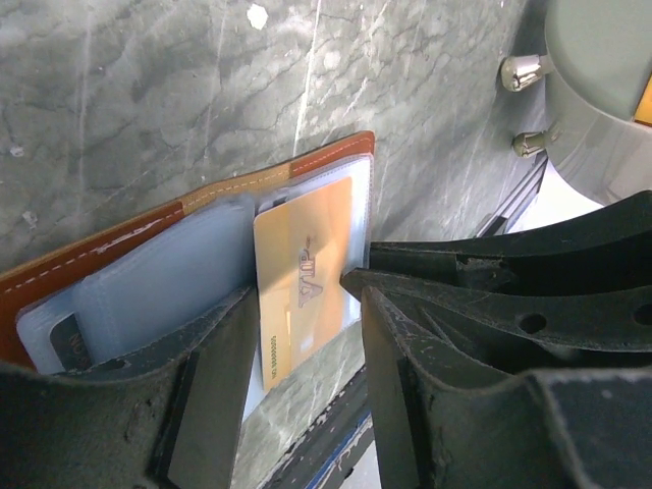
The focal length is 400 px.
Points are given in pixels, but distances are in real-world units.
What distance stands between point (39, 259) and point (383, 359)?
0.285 feet

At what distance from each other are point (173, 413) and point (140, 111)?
7.5 centimetres

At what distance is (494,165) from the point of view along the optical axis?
0.386 metres

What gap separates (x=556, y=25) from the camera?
0.274 metres

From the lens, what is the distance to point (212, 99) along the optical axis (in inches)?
4.62

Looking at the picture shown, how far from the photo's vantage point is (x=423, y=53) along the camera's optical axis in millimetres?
205

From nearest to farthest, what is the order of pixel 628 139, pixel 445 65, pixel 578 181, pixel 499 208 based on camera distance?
pixel 445 65 < pixel 628 139 < pixel 578 181 < pixel 499 208

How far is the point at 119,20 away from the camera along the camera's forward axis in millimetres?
91

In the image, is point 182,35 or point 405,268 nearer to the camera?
point 182,35

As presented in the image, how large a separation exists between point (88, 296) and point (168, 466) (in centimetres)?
5.2

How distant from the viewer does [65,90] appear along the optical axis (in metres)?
0.087

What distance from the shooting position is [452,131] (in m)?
0.272

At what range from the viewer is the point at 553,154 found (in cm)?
39.1

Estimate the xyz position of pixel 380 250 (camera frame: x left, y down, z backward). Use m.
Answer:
(-0.027, 0.001, -0.192)

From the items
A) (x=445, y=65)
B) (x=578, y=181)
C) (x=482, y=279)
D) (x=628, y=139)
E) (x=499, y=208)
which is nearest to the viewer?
(x=482, y=279)

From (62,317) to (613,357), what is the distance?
160 mm

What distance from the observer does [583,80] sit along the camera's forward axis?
25.9 cm

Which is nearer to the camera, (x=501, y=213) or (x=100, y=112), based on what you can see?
(x=100, y=112)

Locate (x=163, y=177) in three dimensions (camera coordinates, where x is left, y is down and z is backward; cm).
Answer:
(4.6, -2.0, -11.3)

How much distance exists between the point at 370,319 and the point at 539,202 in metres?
0.646

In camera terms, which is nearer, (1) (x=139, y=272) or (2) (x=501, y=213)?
(1) (x=139, y=272)

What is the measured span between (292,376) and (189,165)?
0.133 meters

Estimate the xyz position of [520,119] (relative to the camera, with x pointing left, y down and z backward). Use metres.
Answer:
(-0.199, -0.130, -0.405)
